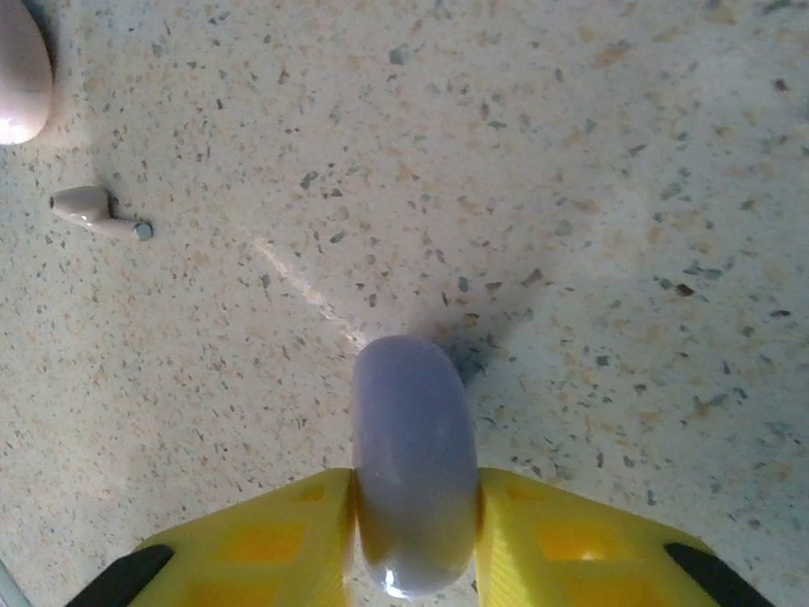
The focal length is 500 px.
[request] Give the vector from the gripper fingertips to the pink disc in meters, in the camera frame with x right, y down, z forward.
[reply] [-0.120, -0.104, 0.057]
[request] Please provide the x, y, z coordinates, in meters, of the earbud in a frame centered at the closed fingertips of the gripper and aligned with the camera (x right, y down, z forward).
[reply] [-0.101, -0.066, 0.064]
